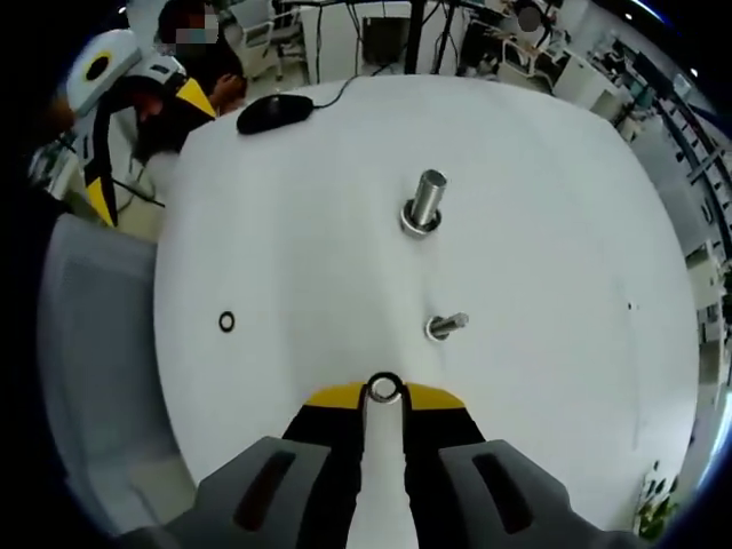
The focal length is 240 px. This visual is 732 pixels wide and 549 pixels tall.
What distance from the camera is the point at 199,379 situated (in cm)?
16.7

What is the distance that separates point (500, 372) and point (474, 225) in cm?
13.7

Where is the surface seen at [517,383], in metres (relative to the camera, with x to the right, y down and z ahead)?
(0.125, 0.092, 0.173)

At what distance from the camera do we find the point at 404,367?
0.178 meters

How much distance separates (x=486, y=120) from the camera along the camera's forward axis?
0.272m

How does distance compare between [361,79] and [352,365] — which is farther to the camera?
[361,79]

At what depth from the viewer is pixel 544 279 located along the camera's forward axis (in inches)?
7.95

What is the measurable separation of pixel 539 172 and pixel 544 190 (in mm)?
32

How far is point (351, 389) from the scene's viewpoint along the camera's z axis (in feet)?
0.329

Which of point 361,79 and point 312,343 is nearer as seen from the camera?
point 312,343

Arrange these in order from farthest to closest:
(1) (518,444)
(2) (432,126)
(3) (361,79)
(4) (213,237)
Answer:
(3) (361,79) > (2) (432,126) > (4) (213,237) > (1) (518,444)

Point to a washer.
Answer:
(384, 388)

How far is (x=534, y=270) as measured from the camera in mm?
205

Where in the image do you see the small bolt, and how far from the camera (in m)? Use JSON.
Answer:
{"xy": [446, 326], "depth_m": 0.146}

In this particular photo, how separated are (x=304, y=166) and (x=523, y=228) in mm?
242

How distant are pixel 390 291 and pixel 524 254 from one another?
14.1 centimetres

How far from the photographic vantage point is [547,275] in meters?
0.204

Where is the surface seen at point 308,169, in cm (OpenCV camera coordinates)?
(-7.0, -11.6, 23.2)

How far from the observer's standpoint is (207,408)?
0.160 meters
